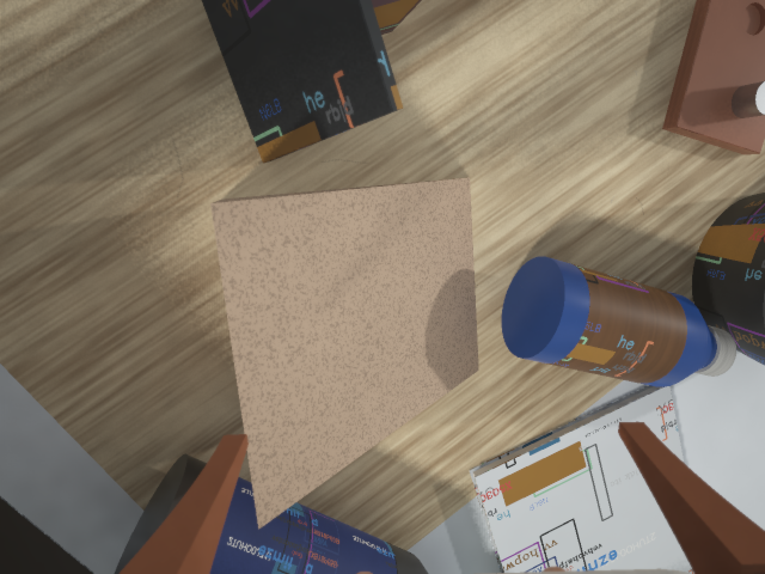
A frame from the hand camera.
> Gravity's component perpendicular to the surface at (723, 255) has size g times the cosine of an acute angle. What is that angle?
Approx. 80 degrees.
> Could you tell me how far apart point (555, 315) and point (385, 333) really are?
Approx. 88mm.
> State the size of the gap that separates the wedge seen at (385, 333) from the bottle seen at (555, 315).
Approx. 14mm.
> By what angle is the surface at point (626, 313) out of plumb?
Approx. 68 degrees.
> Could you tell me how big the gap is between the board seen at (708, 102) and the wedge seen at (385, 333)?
Approx. 129mm.
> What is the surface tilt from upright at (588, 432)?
Approx. 89 degrees.
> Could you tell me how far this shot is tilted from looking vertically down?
Approx. 18 degrees.
